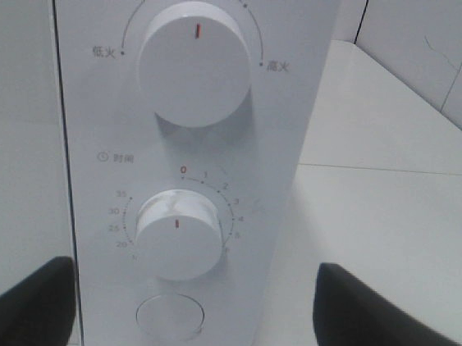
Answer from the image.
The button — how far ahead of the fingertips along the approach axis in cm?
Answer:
6.9
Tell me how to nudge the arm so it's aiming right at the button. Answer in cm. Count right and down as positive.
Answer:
-1.3, +6.6
